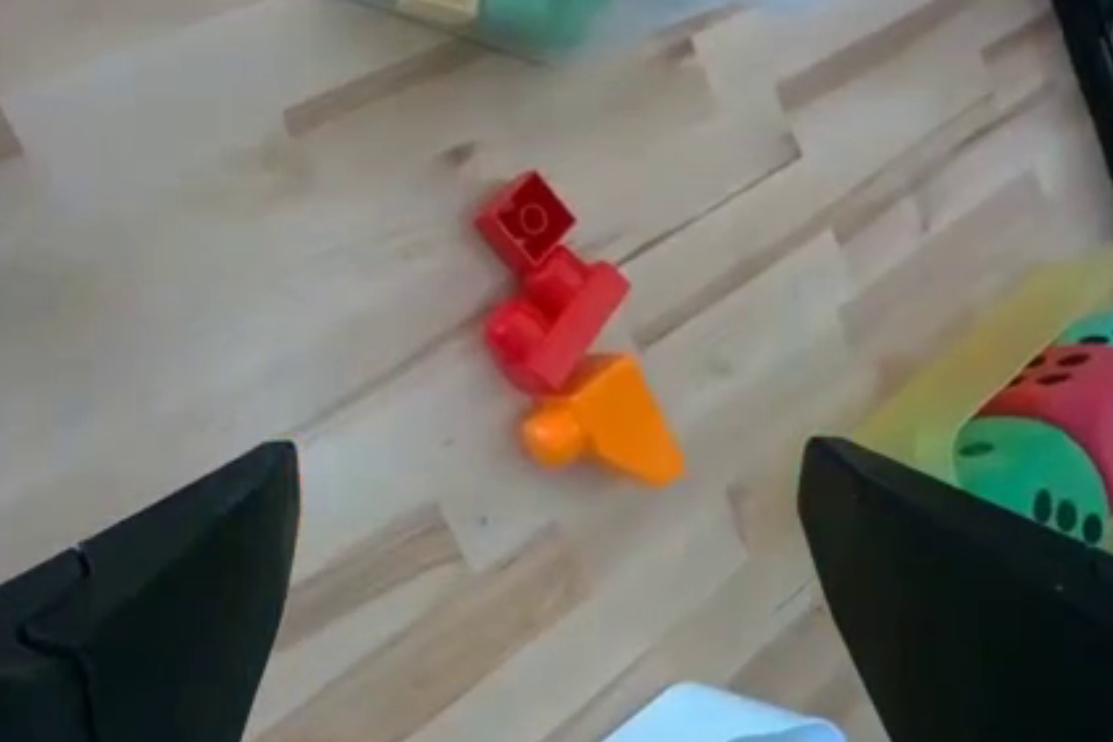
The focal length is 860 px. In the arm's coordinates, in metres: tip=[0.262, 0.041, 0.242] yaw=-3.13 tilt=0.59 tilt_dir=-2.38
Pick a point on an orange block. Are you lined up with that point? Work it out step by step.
Orange block: at (598, 422)
Where the gripper would land: (227, 398)
Error right in the image ≈ 0.156 m
Error up in the image ≈ -0.014 m
Image right, in the arm's axes = (cos(yaw), sin(yaw)) = (cos(-3.13), sin(-3.13)) = (-1.000, -0.012)
Image up, in the arm's axes = (-sin(yaw), cos(yaw)) = (0.012, -1.000)
Move = error right * image right + error up * image up = 0.156 * (-1.000, -0.012) + (-0.014) * (0.012, -1.000) = (-0.156, 0.012) m
Goal = tip + move = (0.262, 0.041) + (-0.156, 0.012) = (0.106, 0.053) m
Distance to move = sqrt((-0.156)^2 + 0.012^2) = 0.156 m
Lined up (within 0.02 m)? 0.156 >= 0.02, so no
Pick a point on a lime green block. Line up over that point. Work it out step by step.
Lime green block: at (1019, 461)
Where the gripper would land: (227, 398)
Error right in the image ≈ 0.396 m
Error up in the image ≈ -0.042 m
Image right, in the arm's axes = (cos(yaw), sin(yaw)) = (cos(-3.13), sin(-3.13)) = (-1.000, -0.012)
Image up, in the arm's axes = (-sin(yaw), cos(yaw)) = (0.012, -1.000)
Move = error right * image right + error up * image up = 0.396 * (-1.000, -0.012) + (-0.042) * (0.012, -1.000) = (-0.397, 0.037) m
Goal = tip + move = (0.262, 0.041) + (-0.397, 0.037) = (-0.135, 0.078) m
Distance to move = sqrt((-0.397)^2 + 0.037^2) = 0.399 m
Lined up already (within 0.02 m)? 0.399 >= 0.02, so no
